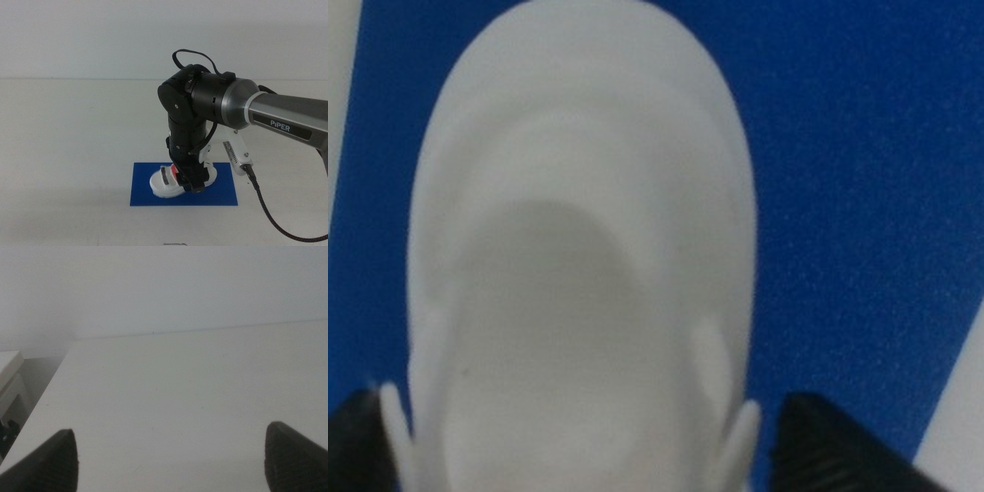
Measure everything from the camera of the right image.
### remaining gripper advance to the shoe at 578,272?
0.027 m

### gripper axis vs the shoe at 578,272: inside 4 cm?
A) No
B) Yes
B

